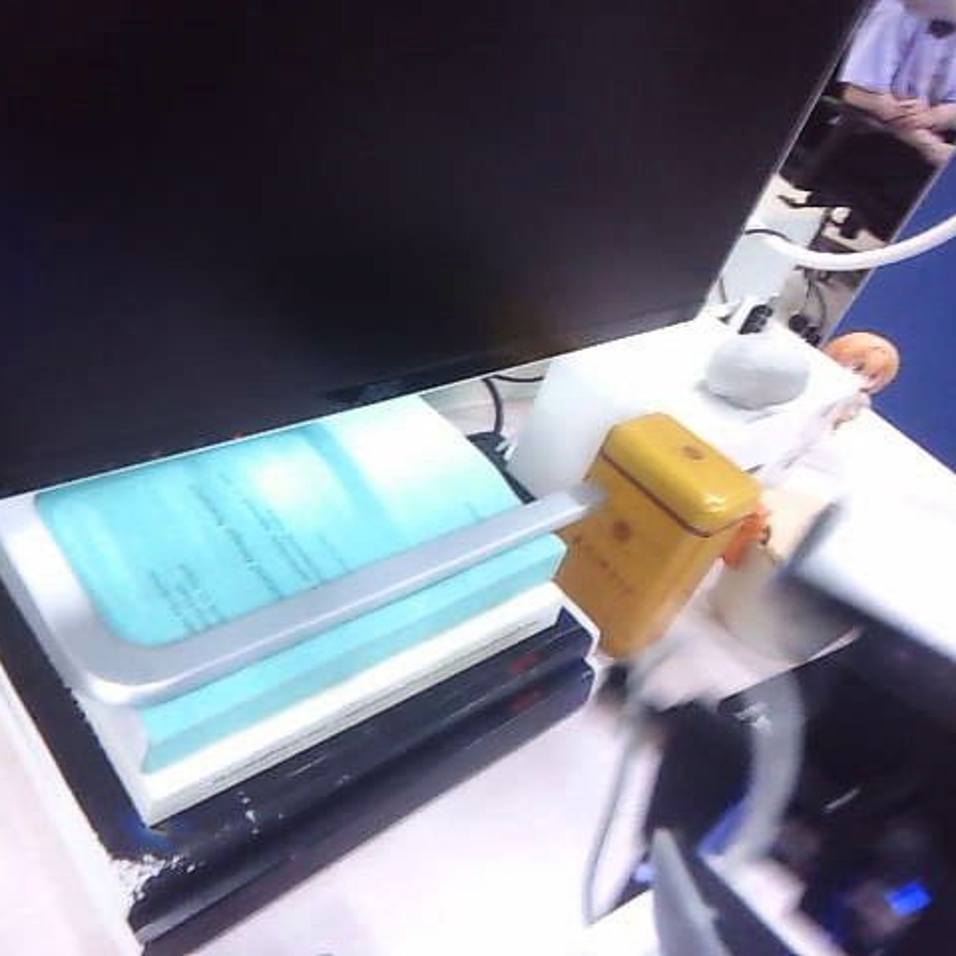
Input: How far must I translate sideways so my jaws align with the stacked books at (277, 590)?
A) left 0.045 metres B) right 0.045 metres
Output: A
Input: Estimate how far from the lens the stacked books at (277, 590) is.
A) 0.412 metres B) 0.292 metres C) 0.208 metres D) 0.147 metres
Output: A
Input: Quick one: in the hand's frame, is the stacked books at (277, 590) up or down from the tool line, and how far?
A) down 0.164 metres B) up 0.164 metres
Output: A
